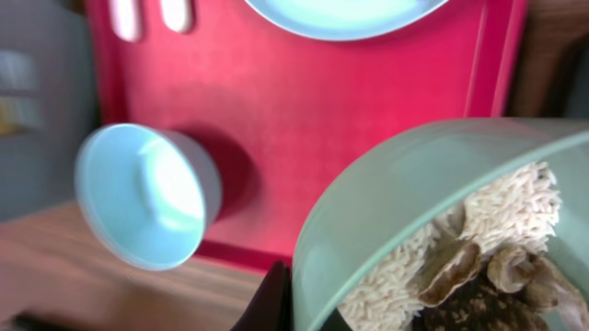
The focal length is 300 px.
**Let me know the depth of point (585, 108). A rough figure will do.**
Approximately 17 cm.

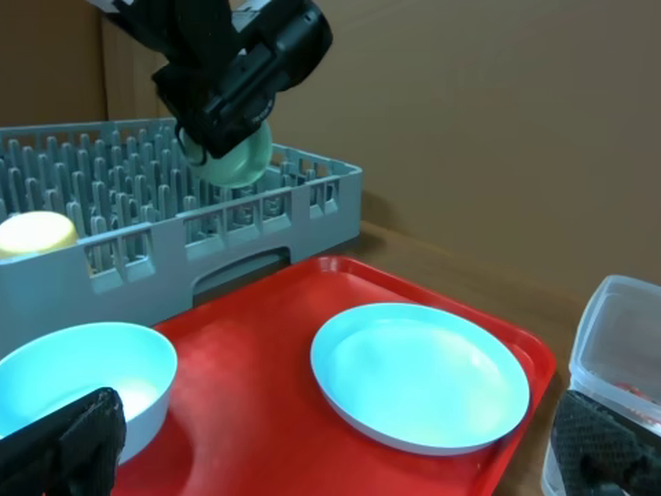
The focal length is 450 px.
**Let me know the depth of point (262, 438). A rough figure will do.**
Approximately 32 cm.

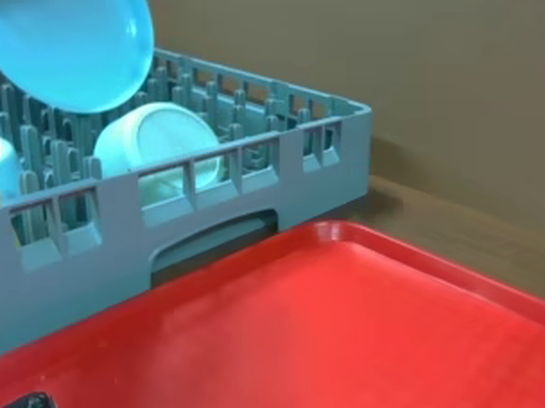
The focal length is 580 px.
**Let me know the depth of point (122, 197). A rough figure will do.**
Approximately 44 cm.

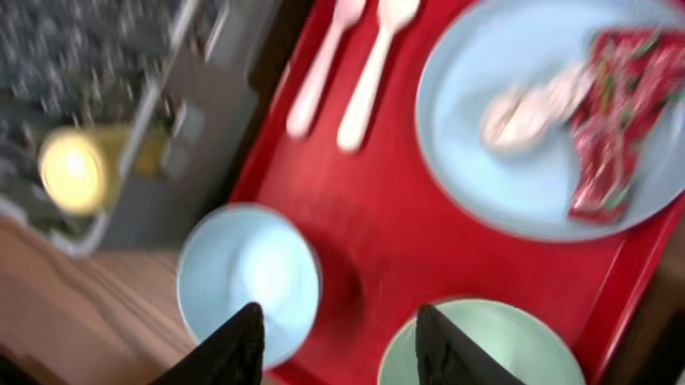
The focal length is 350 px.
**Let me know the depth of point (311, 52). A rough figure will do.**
Approximately 30 cm.

